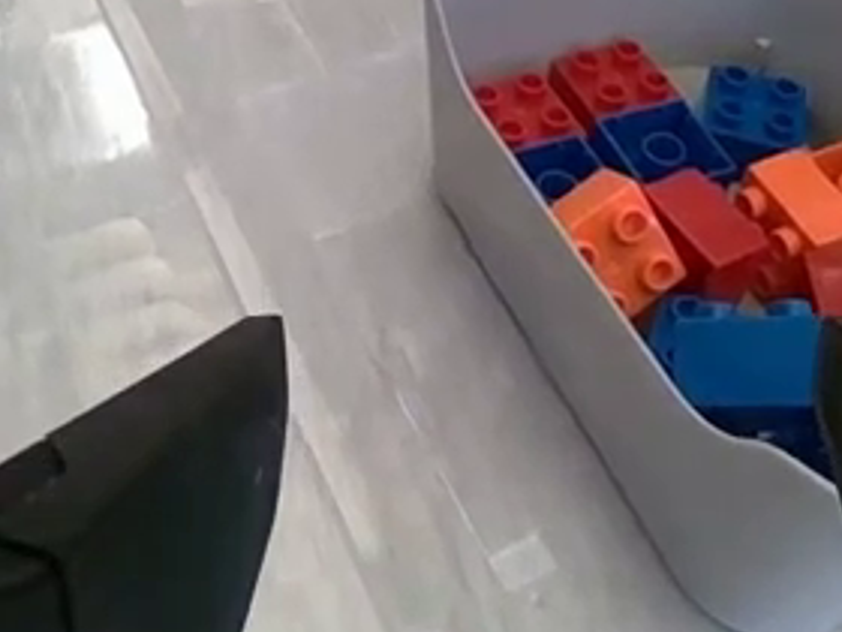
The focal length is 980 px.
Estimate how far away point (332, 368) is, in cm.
26.4
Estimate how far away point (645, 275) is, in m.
0.250
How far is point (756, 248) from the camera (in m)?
0.258
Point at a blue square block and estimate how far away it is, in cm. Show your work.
Position in the image: (756, 112)
Opposite edges: (705, 115), (807, 115)
Span in the image = 807 - 705 = 102 px
Actual span ≈ 3.4 cm
Depth = focal length * actual span / span in the image = 980 * 3.4 / 102 = 32.7 cm
